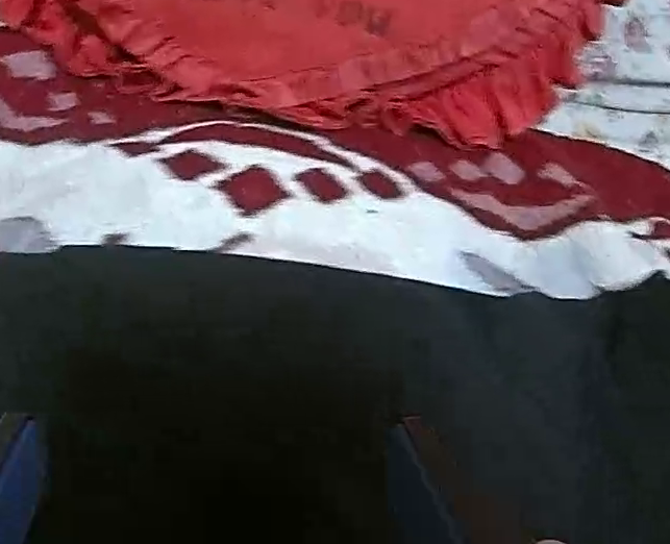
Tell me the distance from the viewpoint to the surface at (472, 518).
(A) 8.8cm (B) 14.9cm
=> (A)
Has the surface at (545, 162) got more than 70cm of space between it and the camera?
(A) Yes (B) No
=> (B)
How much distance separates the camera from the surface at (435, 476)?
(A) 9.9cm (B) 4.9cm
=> (A)
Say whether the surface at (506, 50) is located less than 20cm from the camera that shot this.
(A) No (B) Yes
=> (A)
